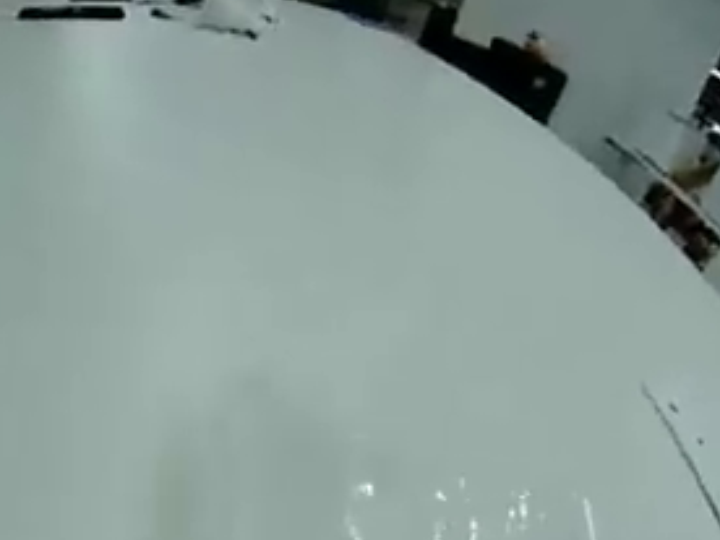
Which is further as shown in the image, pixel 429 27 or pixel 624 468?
pixel 429 27

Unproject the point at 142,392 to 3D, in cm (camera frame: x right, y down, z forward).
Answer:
(-8.5, 4.7, 19.9)

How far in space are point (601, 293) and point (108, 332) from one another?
0.456 m

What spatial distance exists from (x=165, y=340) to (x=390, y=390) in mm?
107

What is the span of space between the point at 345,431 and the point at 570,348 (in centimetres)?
22.8

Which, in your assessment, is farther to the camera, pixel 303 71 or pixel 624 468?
pixel 303 71

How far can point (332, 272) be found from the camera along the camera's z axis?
1.061 feet

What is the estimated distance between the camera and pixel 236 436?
0.657ft

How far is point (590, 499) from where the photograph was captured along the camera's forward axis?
265mm

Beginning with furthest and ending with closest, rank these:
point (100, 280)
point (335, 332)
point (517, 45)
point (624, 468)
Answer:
point (517, 45) > point (624, 468) > point (335, 332) > point (100, 280)

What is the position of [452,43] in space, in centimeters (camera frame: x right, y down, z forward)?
(54.9, -122.6, 274.3)

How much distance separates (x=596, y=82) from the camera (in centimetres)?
252.0

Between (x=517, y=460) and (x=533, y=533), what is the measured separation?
0.042 metres

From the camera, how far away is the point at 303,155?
0.460m

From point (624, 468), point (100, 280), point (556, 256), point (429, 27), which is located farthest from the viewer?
point (429, 27)

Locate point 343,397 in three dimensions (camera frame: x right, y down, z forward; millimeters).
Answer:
(-7, 57, 242)

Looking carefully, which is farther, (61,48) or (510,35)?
(510,35)

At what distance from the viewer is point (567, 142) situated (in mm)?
2632

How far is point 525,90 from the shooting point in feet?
8.229

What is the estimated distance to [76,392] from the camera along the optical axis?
186mm

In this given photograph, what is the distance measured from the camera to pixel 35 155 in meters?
0.326

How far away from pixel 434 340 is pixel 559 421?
0.294ft

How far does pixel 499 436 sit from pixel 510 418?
20mm
